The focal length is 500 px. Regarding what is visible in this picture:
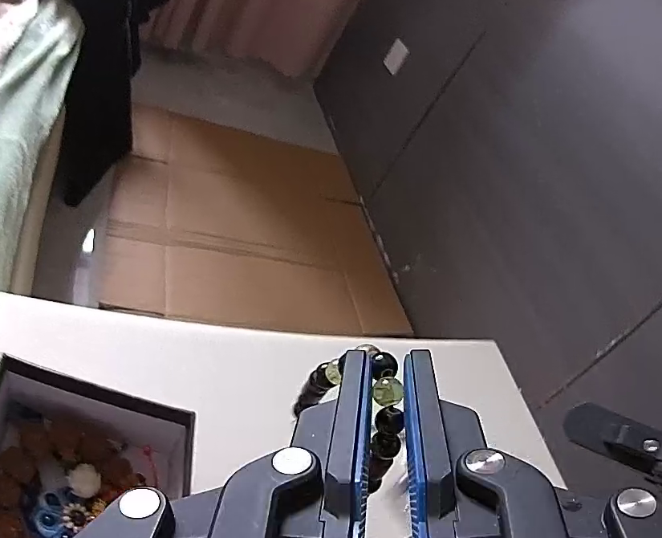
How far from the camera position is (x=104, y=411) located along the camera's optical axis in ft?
0.750

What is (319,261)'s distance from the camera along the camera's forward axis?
116.2 cm

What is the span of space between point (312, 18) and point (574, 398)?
1.392m

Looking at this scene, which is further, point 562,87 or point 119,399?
point 562,87

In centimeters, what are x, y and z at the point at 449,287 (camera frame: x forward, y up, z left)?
(104.5, -4.2, -25.5)

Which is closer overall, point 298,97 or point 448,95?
point 448,95

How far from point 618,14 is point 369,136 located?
815mm

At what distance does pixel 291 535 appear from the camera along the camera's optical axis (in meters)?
0.071

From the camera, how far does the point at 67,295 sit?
793mm

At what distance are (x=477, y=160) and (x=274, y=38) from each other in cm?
92.8

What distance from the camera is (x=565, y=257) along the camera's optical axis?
2.609 ft

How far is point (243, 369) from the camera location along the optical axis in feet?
1.111

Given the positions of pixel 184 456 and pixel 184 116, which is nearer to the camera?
pixel 184 456

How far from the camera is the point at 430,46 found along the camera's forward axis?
3.939ft

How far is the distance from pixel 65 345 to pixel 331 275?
2.885 ft

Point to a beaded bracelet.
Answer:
[385,422]

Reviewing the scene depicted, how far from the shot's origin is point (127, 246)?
3.042ft

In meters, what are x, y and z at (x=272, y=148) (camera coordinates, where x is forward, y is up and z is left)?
(1.403, 0.348, 0.174)
